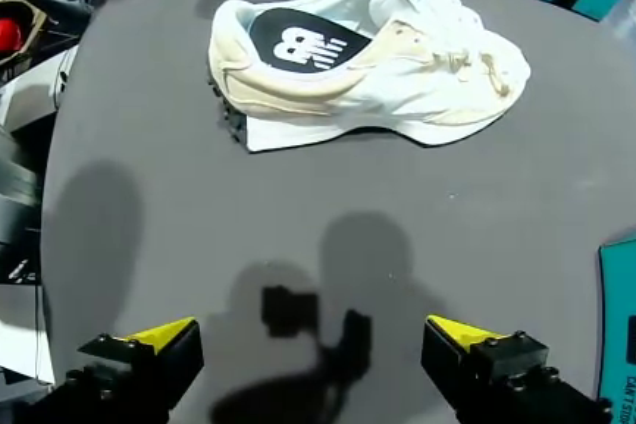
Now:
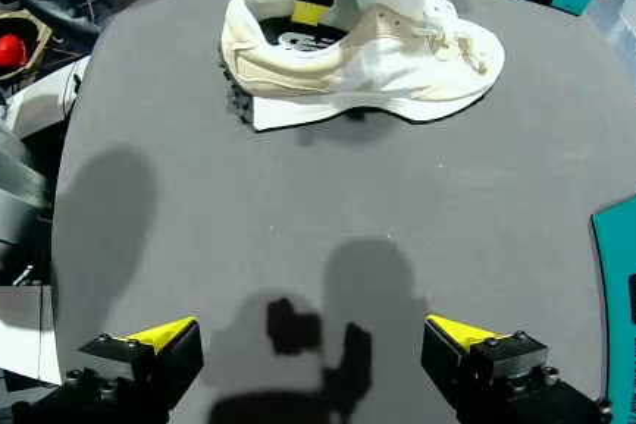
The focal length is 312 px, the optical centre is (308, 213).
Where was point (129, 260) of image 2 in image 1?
[120, 289]
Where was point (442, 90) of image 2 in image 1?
[460, 114]
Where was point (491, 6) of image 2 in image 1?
[510, 7]
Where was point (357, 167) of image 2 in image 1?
[361, 198]
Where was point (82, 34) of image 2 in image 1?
[78, 15]
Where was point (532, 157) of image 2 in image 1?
[546, 185]
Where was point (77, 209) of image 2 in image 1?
[64, 229]
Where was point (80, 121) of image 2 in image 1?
[63, 133]
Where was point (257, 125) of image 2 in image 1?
[252, 146]
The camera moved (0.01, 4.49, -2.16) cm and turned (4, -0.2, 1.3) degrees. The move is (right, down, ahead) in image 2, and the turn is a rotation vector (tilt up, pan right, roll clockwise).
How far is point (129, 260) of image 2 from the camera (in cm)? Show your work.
Same point in image 1: (120, 289)
Lens distortion: too large to triangulate
Depth ~ 25.6 cm
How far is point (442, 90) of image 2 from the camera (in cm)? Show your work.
Same point in image 1: (460, 114)
Lens distortion: too large to triangulate
Depth ~ 25.9 cm
